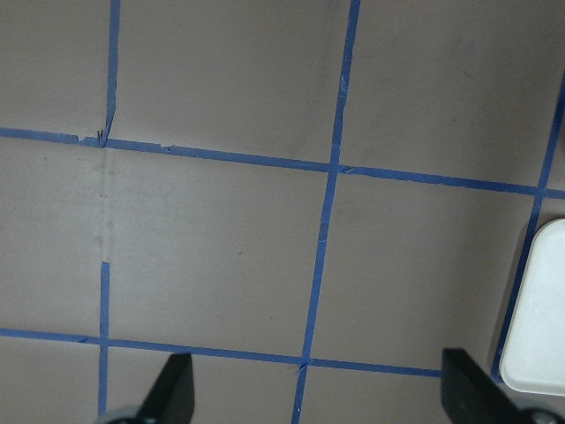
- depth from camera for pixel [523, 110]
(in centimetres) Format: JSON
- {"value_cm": 44.6}
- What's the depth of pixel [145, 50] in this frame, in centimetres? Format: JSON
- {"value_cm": 42.7}
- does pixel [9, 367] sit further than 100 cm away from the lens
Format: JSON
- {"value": false}
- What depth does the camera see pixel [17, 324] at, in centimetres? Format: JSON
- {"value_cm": 49.3}
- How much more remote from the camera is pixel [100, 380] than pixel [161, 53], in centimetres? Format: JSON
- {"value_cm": 8.2}
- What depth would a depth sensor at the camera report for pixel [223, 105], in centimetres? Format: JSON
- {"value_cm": 44.0}
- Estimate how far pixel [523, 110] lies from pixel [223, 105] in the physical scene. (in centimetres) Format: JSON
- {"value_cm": 32.6}
